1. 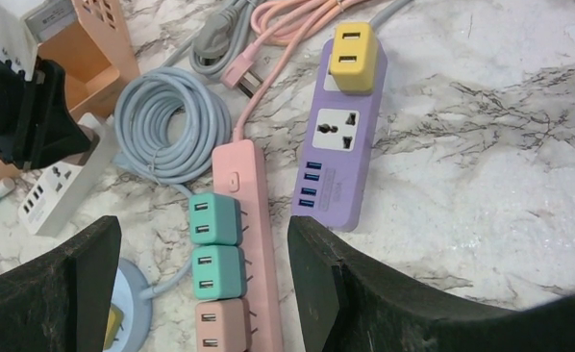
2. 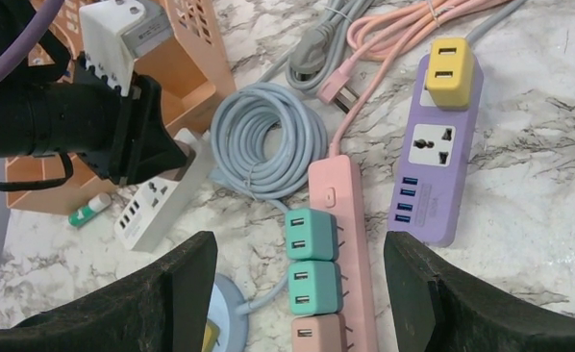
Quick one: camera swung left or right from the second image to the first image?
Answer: Right.
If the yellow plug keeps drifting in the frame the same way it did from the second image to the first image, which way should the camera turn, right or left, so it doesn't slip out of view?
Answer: Left.
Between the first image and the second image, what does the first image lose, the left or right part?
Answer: Left.
